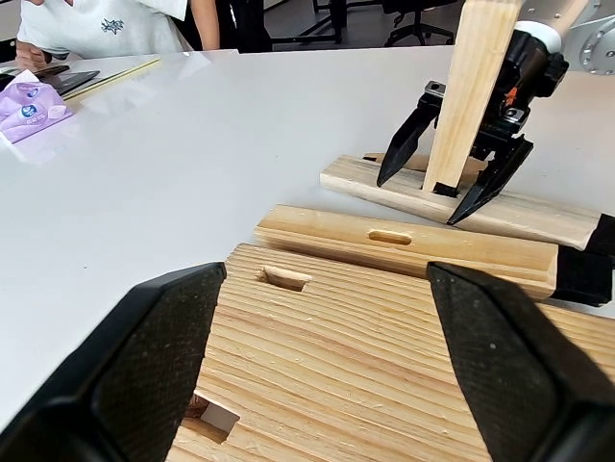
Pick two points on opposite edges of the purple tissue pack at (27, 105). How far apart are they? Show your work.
Physical size ≈ 9.5 cm
Endpoints: (15, 79), (39, 130)
Apparent size = √((39 − 15)² + (130 − 79)²) = 56 px
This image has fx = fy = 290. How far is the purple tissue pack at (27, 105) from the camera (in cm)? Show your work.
Distance = focal length × physical size / apparent size = 290 × 9.5 / 56 = 49.2 cm
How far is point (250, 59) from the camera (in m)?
0.619
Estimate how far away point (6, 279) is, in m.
0.263
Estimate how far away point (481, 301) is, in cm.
6.8
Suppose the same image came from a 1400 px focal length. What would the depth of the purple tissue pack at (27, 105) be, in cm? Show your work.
Distance = focal length × physical size / apparent size = 1400 × 9.5 / 56 = 237.5 cm
